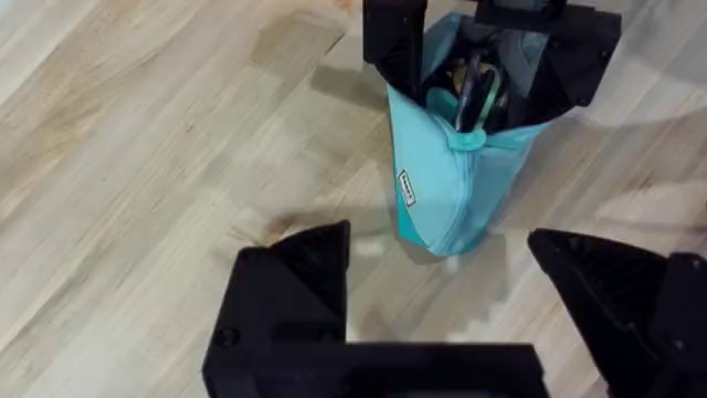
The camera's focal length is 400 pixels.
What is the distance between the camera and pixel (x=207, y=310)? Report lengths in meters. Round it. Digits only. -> 0.40
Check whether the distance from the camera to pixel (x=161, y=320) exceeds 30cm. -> Yes
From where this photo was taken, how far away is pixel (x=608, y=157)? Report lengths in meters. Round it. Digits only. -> 0.41
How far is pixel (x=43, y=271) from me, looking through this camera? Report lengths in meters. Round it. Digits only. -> 0.41
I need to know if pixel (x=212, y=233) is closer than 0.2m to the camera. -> No
